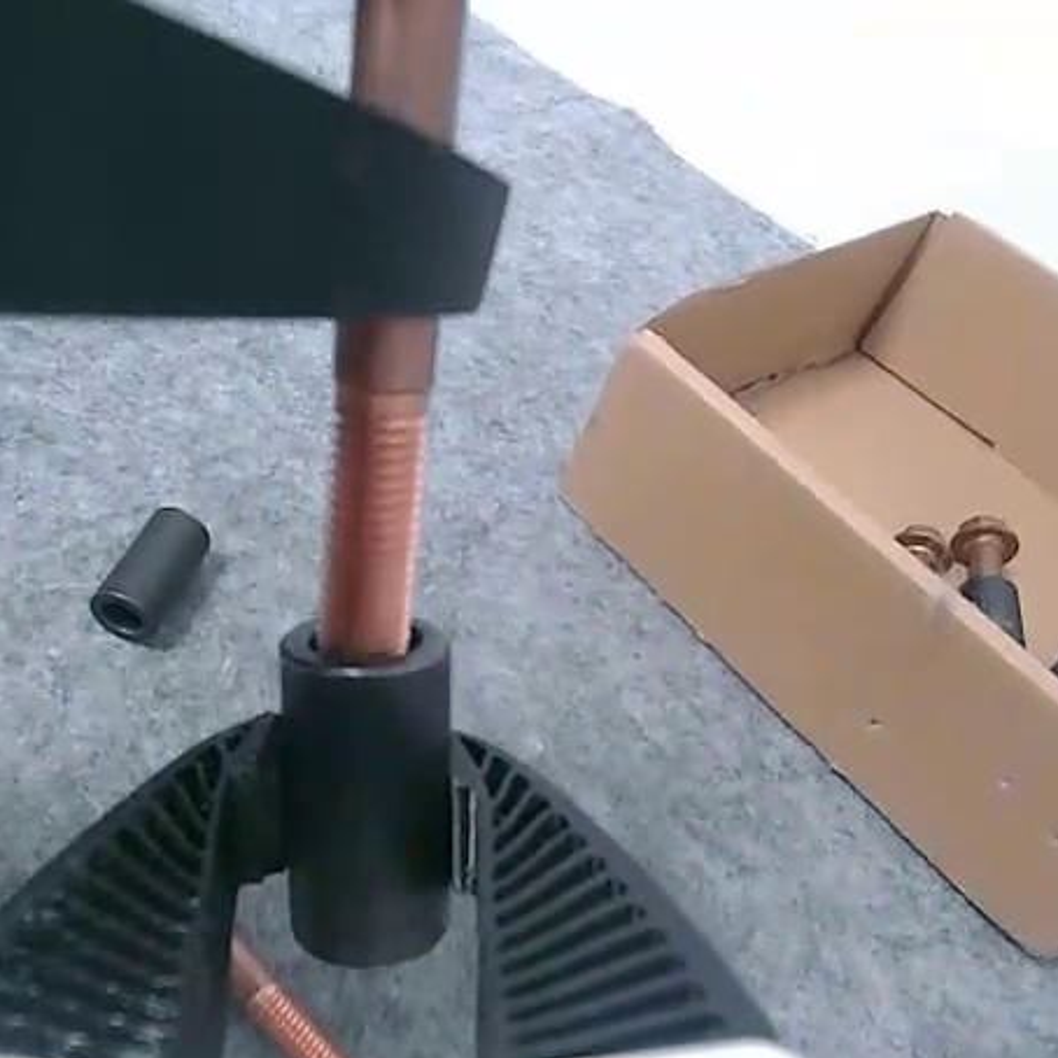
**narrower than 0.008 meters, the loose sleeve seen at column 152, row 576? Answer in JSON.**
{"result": false}

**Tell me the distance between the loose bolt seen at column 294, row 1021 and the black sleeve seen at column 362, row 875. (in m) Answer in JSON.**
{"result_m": 0.112}

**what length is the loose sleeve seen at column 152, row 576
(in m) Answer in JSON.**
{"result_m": 0.038}

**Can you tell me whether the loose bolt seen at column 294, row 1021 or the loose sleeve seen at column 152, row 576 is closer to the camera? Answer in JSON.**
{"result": "loose bolt"}

